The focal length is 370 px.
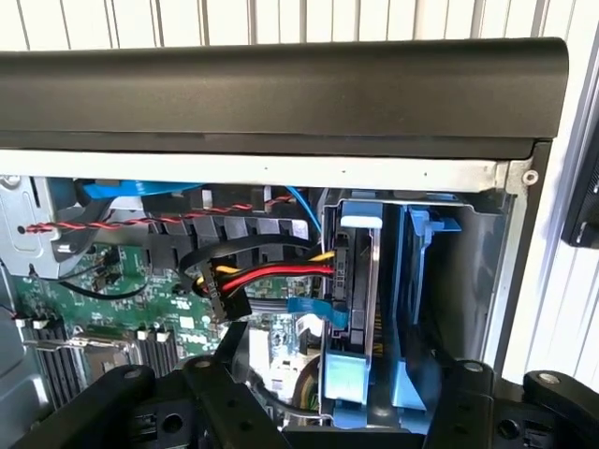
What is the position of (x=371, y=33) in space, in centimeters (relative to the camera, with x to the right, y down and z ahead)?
(5.2, -14.3, 26.7)

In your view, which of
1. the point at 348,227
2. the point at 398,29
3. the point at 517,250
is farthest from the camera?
the point at 398,29

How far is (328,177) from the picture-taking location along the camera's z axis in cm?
13.3

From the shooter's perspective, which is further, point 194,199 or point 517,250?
point 194,199

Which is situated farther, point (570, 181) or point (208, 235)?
point (570, 181)

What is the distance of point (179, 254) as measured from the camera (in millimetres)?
242

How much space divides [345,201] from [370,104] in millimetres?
42

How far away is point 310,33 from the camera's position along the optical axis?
274mm

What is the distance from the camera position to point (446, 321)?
0.220 meters

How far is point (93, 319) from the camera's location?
0.374 metres

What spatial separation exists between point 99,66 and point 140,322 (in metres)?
0.287

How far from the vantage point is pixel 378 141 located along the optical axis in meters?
0.126

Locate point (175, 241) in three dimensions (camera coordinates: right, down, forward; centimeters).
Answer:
(-8.0, 0.9, 23.9)

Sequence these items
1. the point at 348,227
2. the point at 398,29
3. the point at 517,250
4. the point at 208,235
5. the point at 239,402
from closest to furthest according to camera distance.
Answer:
the point at 239,402
the point at 517,250
the point at 348,227
the point at 208,235
the point at 398,29

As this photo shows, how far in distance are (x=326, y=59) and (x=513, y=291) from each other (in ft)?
0.352

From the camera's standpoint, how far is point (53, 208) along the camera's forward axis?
0.166 m

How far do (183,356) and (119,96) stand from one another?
0.297 meters

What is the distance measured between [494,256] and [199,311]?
273mm

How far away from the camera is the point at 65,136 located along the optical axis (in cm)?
14.6

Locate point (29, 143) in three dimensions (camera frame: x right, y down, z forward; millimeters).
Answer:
(-111, -35, 150)

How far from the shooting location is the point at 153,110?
0.443ft

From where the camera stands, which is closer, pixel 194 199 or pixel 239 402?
pixel 239 402

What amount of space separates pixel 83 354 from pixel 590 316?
490mm
